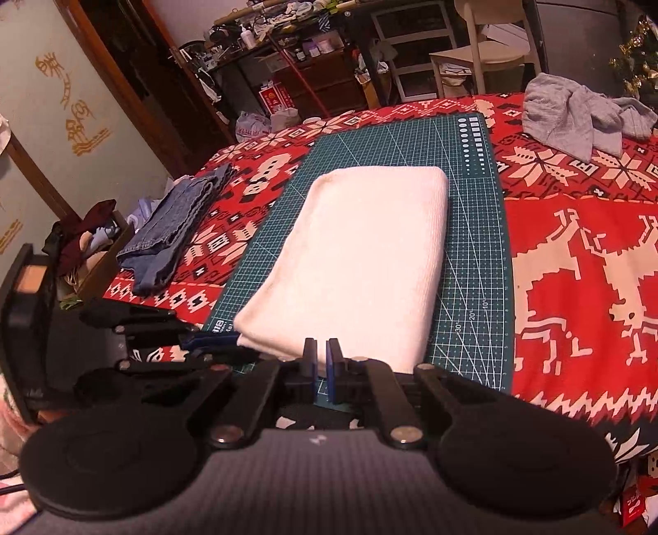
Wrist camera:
Input: If you stretched a string from pixel (230, 356) straight to pixel (242, 221), how long would it be? Reply in plain English.
Output: It's about 26.0 centimetres.
Input: Straight-line distance, pixel (308, 201) to pixel (292, 51)? Reply in plain English.
Output: I get 181.1 centimetres.
Input: Which is nearer in depth, pixel (242, 221) or pixel (230, 356)? Reply in plain English.
Output: The nearer one is pixel (230, 356).
